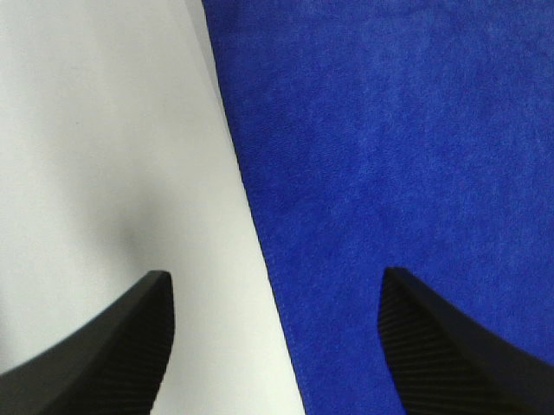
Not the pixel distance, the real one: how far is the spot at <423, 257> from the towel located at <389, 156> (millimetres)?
They're about 75 mm apart.
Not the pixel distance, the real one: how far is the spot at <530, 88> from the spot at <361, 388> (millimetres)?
They're about 249 mm apart.
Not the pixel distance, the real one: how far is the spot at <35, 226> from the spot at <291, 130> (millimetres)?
They're about 160 mm apart.
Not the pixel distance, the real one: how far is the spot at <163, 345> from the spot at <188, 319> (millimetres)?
They're about 160 mm apart.
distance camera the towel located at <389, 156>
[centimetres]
The depth is 29.4 cm.
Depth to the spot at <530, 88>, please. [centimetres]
About 32.1 cm from the camera.
